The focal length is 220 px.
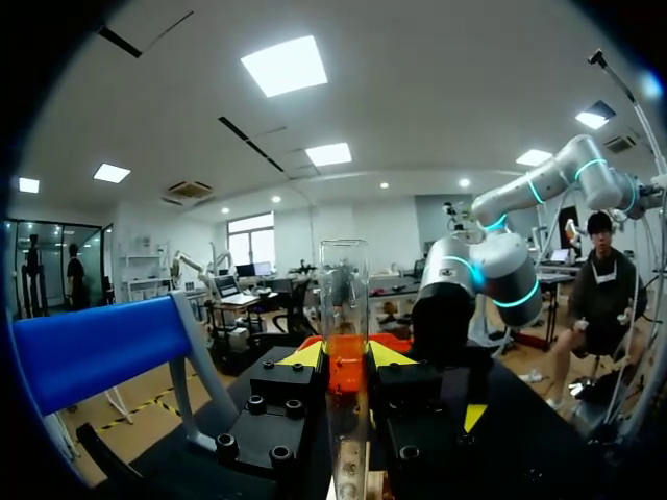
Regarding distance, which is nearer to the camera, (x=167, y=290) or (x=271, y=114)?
(x=271, y=114)

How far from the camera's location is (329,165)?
3.485 meters

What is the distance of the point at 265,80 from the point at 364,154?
2123 mm

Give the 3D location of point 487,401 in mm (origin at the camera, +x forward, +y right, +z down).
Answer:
(299, 277, 274)

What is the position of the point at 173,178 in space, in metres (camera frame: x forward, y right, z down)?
(2.633, -2.805, -1.348)

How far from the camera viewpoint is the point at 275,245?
220.14 inches

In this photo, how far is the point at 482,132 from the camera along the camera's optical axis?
227.0 cm

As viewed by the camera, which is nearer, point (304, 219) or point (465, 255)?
point (465, 255)

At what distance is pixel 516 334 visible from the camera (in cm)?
182.5

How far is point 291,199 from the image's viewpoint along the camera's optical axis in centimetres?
480.1

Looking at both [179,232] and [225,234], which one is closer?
[179,232]

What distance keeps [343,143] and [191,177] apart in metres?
2.530

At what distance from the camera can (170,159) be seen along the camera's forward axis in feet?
6.915

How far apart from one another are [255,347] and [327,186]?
3.648 metres

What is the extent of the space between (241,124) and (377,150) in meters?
2.000

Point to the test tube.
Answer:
[344,302]

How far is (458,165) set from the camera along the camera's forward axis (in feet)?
11.507

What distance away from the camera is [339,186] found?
435.0 centimetres
